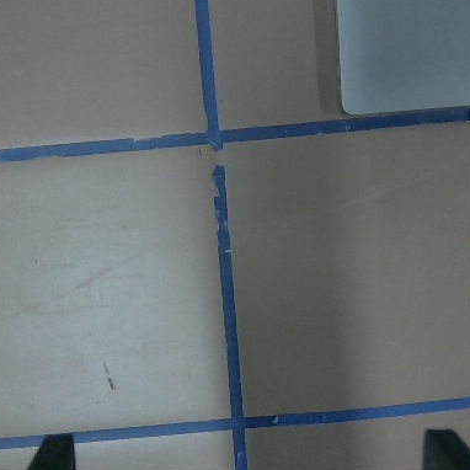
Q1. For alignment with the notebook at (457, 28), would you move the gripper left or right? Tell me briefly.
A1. Right.

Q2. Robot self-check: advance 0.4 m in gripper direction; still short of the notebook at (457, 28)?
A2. Nope.

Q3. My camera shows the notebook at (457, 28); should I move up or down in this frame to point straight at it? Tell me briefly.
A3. Should be up.

